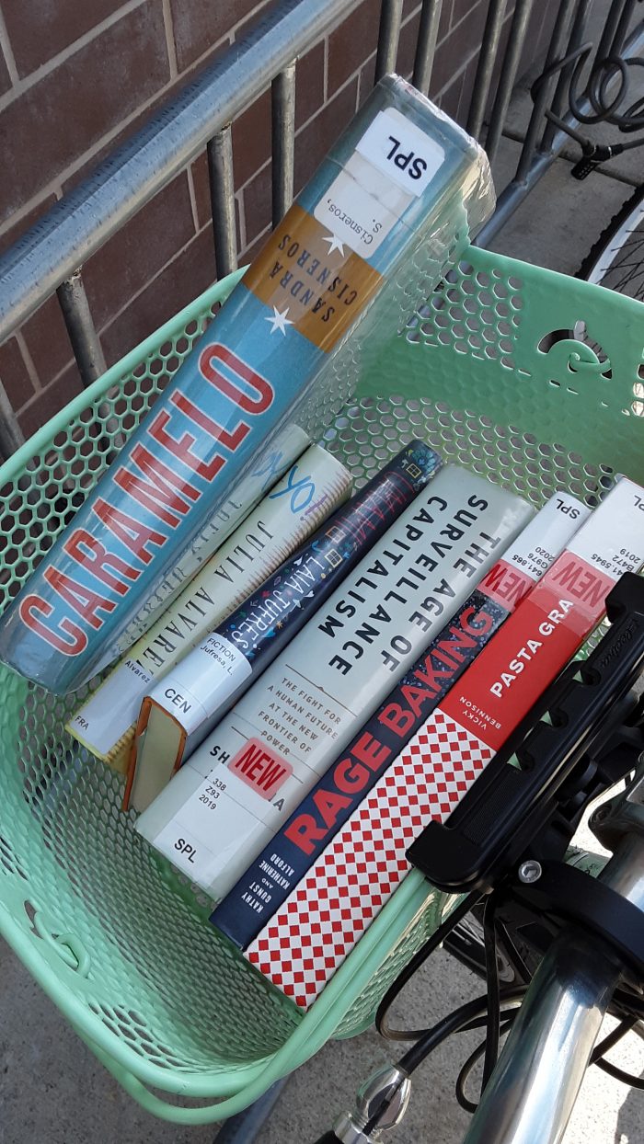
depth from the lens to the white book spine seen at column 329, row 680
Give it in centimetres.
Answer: Depth: 53.8 cm.
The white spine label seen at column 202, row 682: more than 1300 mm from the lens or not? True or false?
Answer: false
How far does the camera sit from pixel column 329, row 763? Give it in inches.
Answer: Looks like 20.8 in.
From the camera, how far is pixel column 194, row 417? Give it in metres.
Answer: That's 0.514 m.
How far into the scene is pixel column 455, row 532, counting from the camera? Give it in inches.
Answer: Somewhere near 22.4 in.
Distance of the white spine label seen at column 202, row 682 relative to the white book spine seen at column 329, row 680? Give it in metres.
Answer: Roughly 0.055 m in a straight line.
